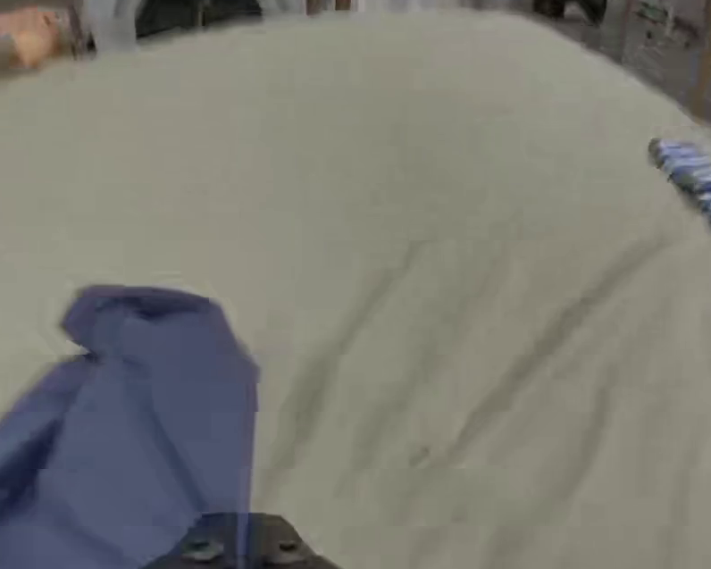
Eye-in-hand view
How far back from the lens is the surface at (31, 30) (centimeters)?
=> roughly 155.4 centimeters
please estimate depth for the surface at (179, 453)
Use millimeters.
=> roughly 215 millimeters
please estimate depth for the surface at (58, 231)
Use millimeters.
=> roughly 362 millimeters
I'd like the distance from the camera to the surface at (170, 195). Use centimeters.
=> roughly 40.2 centimeters
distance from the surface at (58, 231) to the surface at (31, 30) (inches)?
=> roughly 72.1 inches
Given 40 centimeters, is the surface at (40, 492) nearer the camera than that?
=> yes
